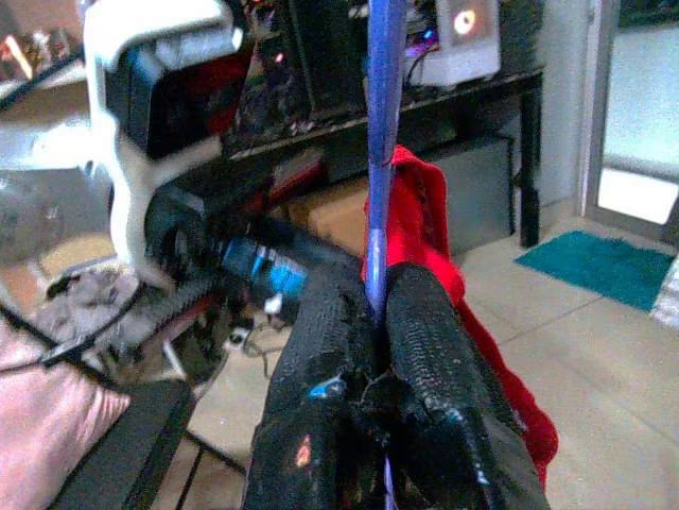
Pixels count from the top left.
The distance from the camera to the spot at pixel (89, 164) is 0.18 m.
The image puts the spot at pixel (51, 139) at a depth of 0.20 m.
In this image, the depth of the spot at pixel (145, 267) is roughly 0.17 m.
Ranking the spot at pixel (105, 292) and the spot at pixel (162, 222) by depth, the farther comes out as the spot at pixel (105, 292).
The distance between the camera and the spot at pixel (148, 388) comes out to 0.87 m.
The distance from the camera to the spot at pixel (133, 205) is 0.16 m.
